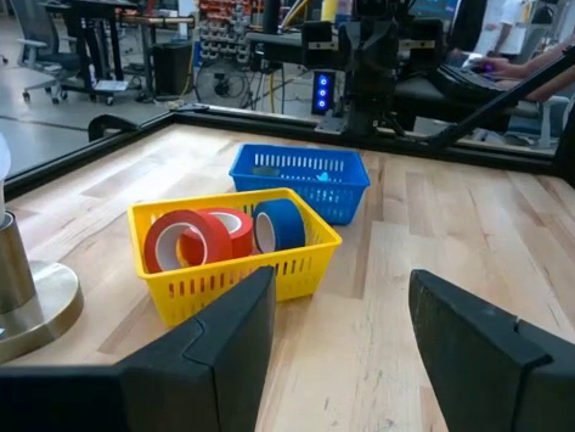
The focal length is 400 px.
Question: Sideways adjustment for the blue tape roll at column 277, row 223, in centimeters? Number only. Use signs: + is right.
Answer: -3.6

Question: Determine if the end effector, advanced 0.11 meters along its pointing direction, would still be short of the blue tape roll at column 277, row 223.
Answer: yes

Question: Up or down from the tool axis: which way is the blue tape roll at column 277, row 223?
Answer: down

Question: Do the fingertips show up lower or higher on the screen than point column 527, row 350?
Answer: higher

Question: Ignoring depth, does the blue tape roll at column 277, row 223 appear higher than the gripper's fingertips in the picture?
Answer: yes

